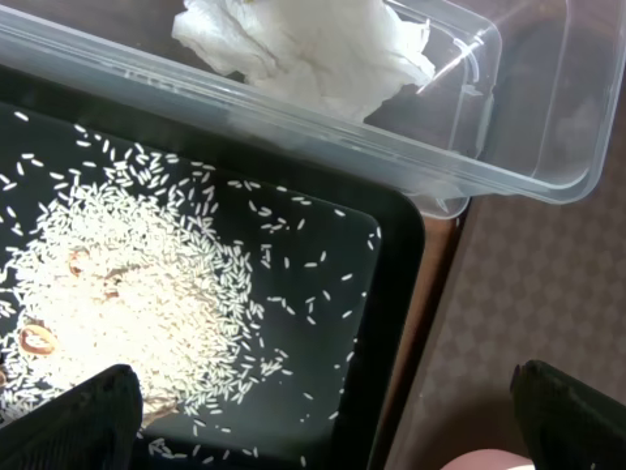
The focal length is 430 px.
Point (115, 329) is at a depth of 23.6 centimeters.
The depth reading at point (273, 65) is 23.4 centimeters.
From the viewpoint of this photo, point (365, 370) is 25.6 centimeters away.
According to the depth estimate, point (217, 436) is 24.5 centimeters from the camera.
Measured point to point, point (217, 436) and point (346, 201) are 15.7 centimeters apart.
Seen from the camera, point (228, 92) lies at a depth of 15.0 centimeters.
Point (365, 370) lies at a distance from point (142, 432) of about 13.2 centimeters.
